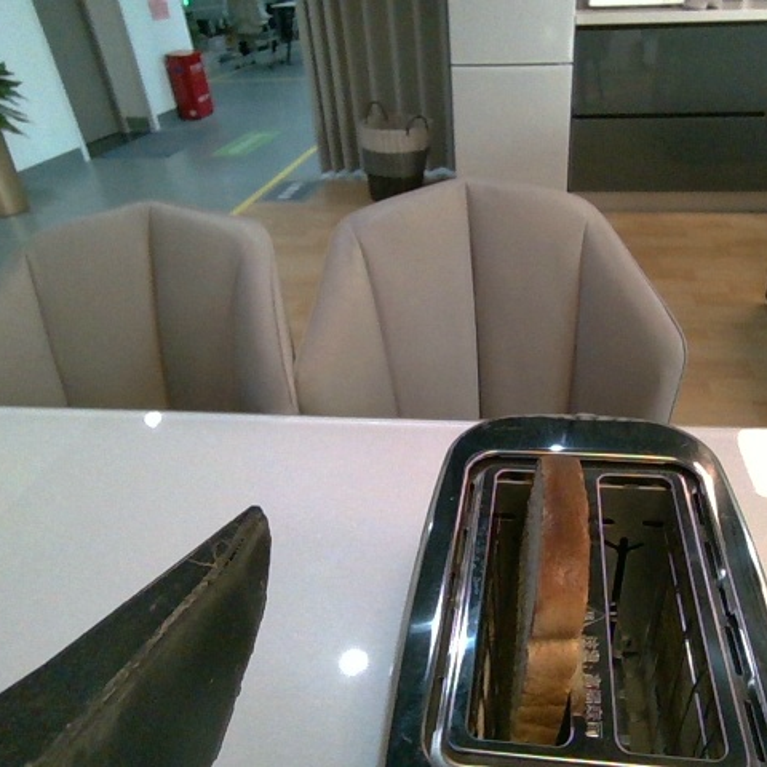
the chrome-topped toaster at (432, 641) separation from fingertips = 6.7 in
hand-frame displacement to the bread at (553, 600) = 0.7 in right, 4.1 in down and 3.2 in forward
